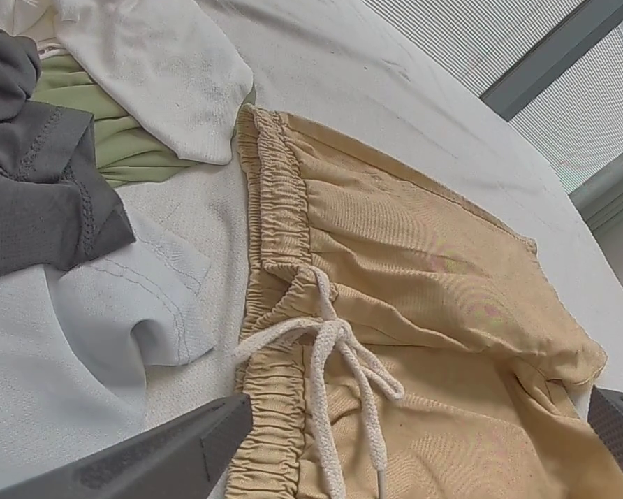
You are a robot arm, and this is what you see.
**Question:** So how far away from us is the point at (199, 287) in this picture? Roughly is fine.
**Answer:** About 19 centimeters

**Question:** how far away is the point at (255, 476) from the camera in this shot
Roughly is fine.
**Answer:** About 14 centimeters

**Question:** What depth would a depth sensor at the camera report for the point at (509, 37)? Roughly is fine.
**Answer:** About 108 centimeters

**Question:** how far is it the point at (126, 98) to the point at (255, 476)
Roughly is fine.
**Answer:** About 21 centimeters

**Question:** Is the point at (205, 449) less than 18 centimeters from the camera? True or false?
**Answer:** True

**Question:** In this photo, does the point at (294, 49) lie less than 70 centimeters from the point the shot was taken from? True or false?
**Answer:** True

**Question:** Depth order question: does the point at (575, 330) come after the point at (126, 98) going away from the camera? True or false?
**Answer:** True

